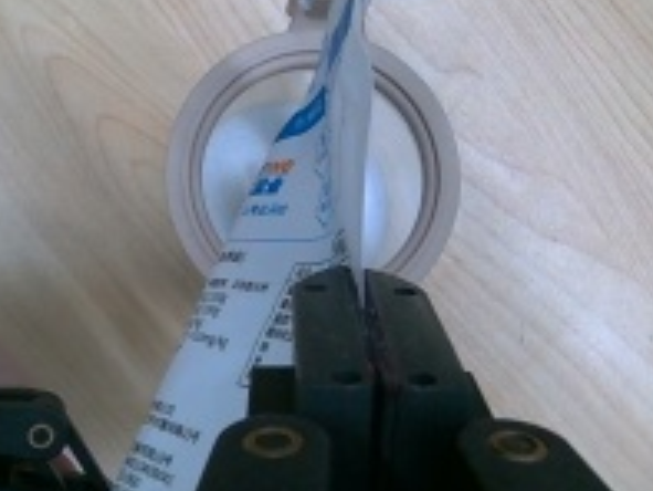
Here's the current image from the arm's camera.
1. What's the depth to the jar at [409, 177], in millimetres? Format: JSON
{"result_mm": 201}
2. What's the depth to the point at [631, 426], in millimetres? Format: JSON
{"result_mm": 301}
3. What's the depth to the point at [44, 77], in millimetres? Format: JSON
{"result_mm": 274}
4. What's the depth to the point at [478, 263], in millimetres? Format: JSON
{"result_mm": 295}
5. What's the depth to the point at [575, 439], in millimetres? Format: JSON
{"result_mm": 297}
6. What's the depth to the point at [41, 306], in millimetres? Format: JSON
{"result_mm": 270}
